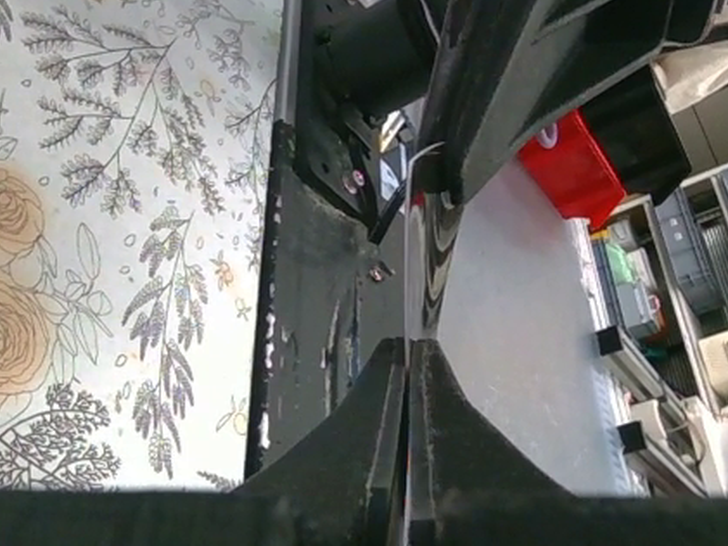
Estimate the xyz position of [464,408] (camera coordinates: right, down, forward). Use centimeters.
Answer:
(1.4, 1.9, 10.3)

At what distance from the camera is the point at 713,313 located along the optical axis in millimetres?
3786

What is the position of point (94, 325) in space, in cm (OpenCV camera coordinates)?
(-8.8, 1.7, 25.3)

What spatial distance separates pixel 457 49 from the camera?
142 millimetres

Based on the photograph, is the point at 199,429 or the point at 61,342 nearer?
the point at 61,342

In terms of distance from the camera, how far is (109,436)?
24.3 cm

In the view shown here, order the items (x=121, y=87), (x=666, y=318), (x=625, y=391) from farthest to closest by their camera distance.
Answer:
(x=666, y=318)
(x=625, y=391)
(x=121, y=87)

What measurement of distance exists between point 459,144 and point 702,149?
4.723m

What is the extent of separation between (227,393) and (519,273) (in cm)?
41.1

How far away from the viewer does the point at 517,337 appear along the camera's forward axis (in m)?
0.590

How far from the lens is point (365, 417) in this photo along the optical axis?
0.324ft

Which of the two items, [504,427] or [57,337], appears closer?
[57,337]

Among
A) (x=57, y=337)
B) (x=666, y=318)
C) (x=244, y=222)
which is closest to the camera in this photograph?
(x=57, y=337)

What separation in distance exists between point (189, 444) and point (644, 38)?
0.198 metres

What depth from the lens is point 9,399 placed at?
0.721 feet

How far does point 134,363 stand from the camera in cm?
26.0

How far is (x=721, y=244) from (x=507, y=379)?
3755mm

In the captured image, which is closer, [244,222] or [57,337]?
[57,337]

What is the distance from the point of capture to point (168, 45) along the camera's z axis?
1.118 feet

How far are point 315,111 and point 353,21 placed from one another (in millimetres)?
66

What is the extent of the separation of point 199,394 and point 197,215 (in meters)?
0.079

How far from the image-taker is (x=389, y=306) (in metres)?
0.424

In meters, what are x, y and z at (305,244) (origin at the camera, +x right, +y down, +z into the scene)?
(-0.028, -0.014, 0.374)
